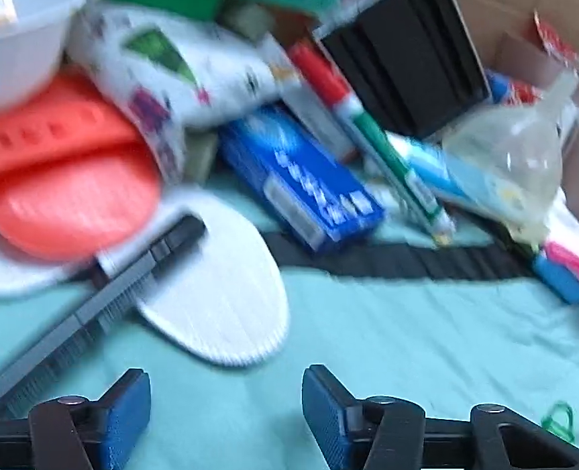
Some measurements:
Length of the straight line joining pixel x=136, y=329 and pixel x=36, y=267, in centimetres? About 5.2 cm, straight-line.
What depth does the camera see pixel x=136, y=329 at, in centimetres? 18.3 cm or so.
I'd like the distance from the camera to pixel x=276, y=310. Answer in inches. Maybe 8.1 in.
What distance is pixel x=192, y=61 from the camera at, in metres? Looks like 0.228 m.
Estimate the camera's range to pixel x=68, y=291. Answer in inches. 7.4 in.
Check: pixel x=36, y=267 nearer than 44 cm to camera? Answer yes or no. yes
